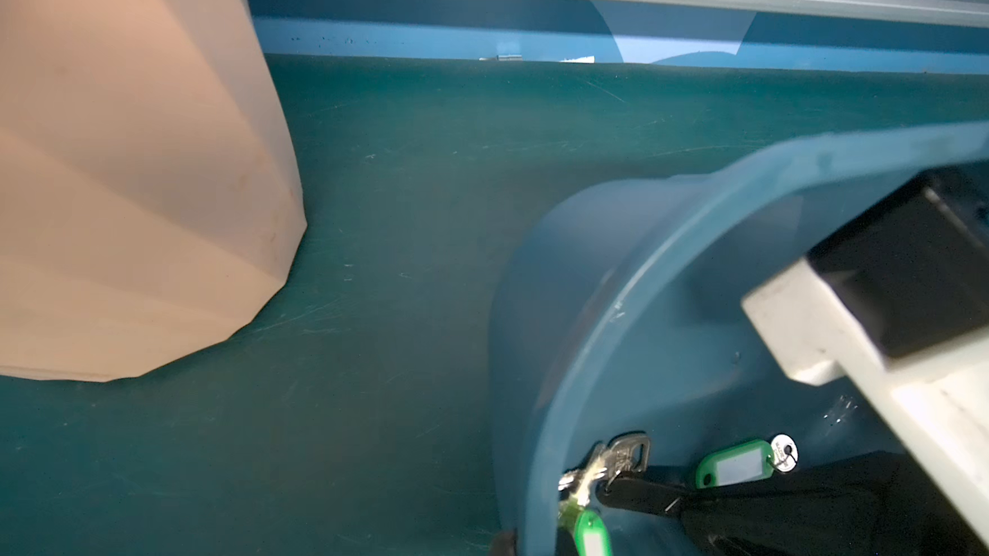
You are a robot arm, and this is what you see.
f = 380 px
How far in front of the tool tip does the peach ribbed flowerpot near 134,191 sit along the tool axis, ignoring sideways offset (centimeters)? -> About 4.6 cm.
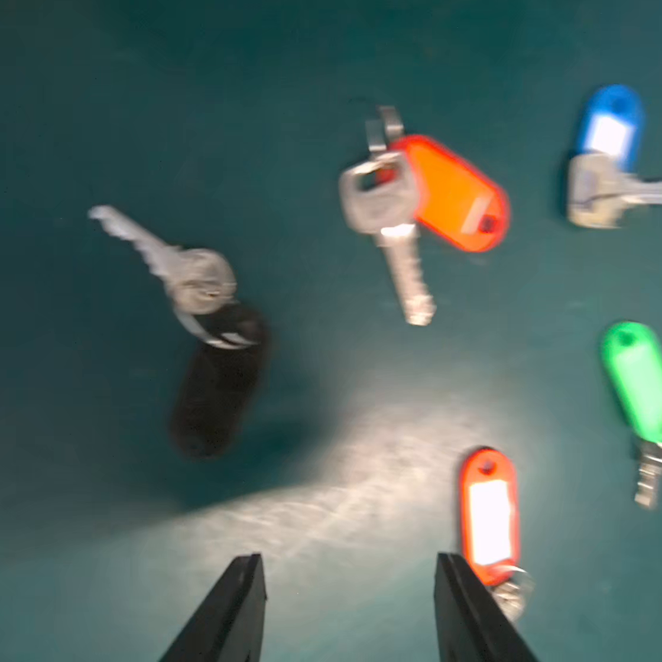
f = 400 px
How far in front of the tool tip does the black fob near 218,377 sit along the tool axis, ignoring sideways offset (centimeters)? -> About 4.1 cm.
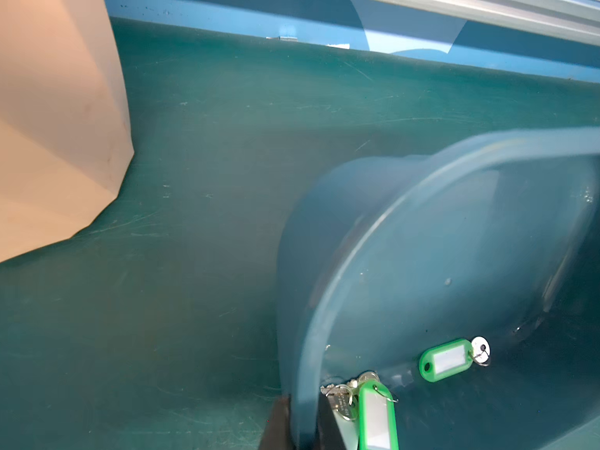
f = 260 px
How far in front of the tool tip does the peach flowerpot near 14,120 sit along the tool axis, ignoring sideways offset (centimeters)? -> About 4.5 cm.
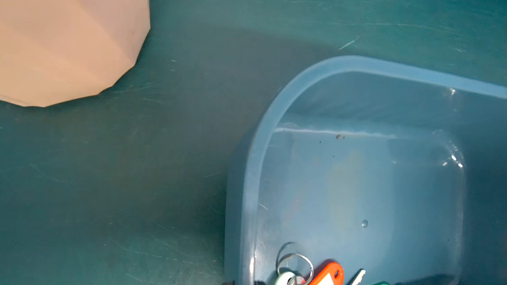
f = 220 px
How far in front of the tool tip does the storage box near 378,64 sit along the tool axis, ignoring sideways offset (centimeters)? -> About 5.6 cm.
